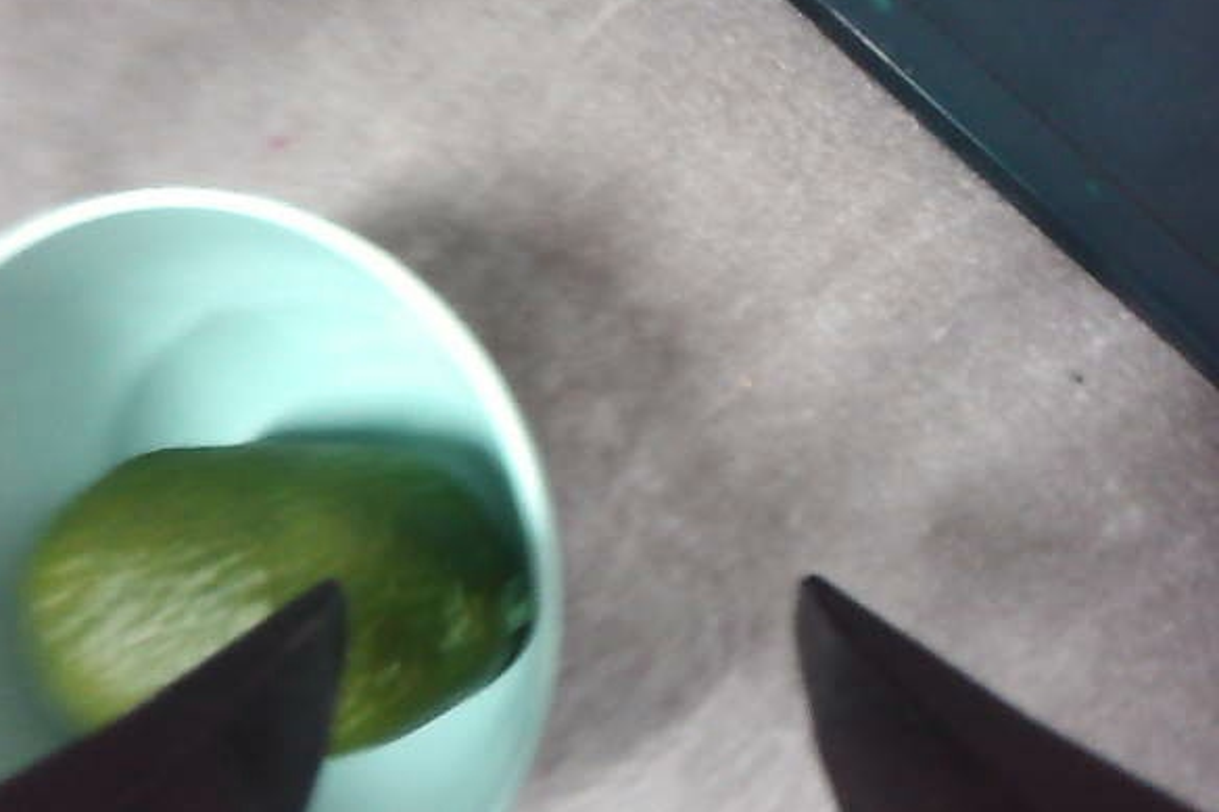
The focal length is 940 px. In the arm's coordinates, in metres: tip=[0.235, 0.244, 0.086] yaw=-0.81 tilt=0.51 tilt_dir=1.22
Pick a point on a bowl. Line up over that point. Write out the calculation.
Bowl: at (510, 428)
Spot straight below the gripper: (646, 562)
Error right in the picture ≈ -0.010 m
Error up in the picture ≈ 0.024 m
Picture right, in the arm's axes = (cos(yaw), sin(yaw)) = (cos(-0.81), sin(-0.81)) = (0.689, -0.724)
Picture up, in the arm's axes = (-sin(yaw), cos(yaw)) = (0.724, 0.689)
Move = error right × picture right + error up × picture up = -0.010 × (0.689, -0.724) + 0.024 × (0.724, 0.689) = (0.010, 0.024) m
Target = tip + move = (0.235, 0.244) + (0.010, 0.024) = (0.245, 0.268) m
Length of the move = √(0.010² + 0.024²) = 0.026 m
Lined up to begin with (within 0.02 m)? 0.026 ≥ 0.02, so no
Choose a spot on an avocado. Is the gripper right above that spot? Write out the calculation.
Avocado: at (249, 585)
Spot straight below the gripper: (646, 562)
Error right in the picture ≈ -0.052 m
Error up in the picture ≈ 0.001 m
Picture right, in the arm's axes = (cos(yaw), sin(yaw)) = (cos(-0.81), sin(-0.81)) = (0.689, -0.724)
Picture up, in the arm's axes = (-sin(yaw), cos(yaw)) = (0.724, 0.689)
Move = error right × picture right + error up × picture up = -0.052 × (0.689, -0.724) + 0.001 × (0.724, 0.689) = (-0.035, 0.038) m
Target = tip + move = (0.235, 0.244) + (-0.035, 0.038) = (0.200, 0.282) m
Length of the move = √((-0.035)² + 0.038²) = 0.052 m
Lined up (within 0.02 m)? 0.052 ≥ 0.02, so no
